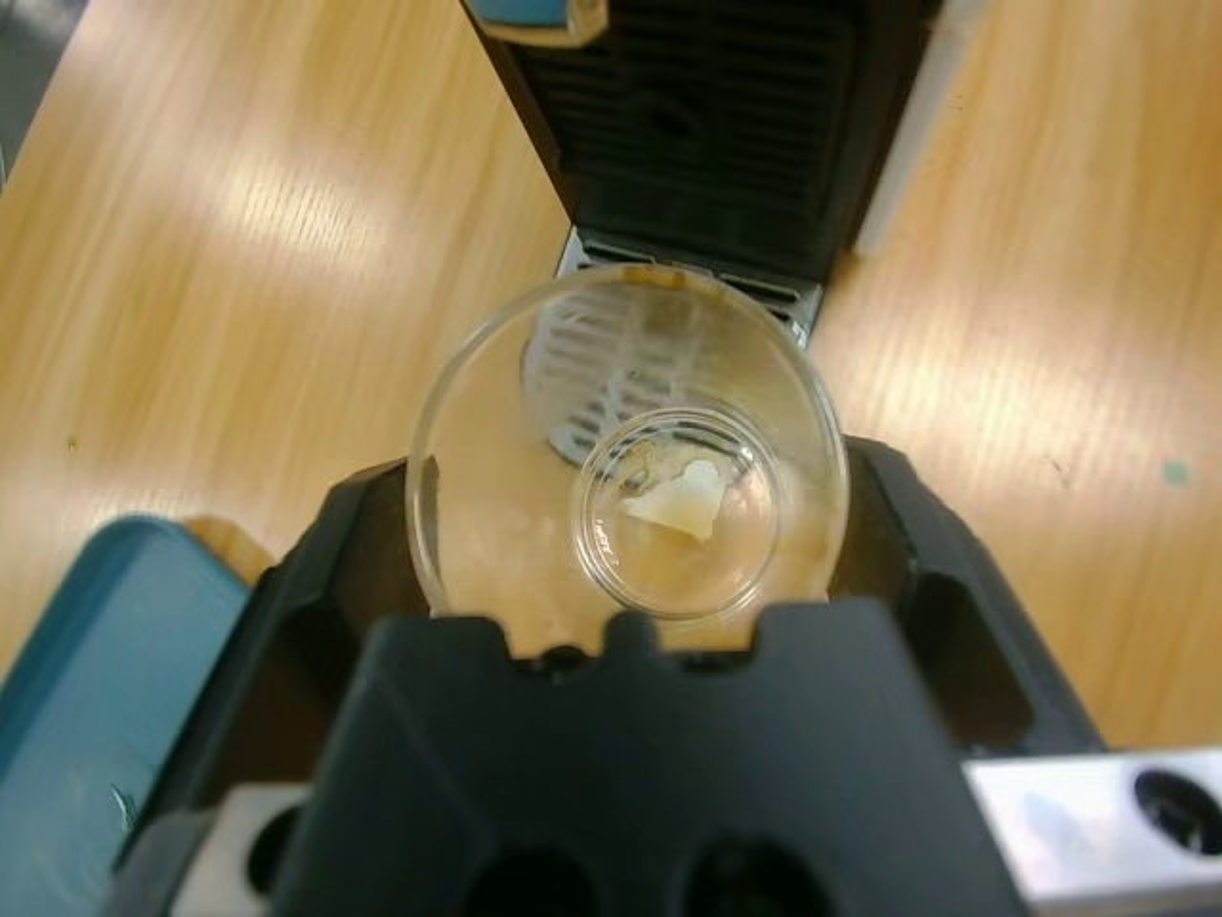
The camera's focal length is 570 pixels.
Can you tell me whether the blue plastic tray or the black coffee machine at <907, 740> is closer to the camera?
the black coffee machine
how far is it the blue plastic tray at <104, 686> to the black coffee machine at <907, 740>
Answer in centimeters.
about 30.9 cm
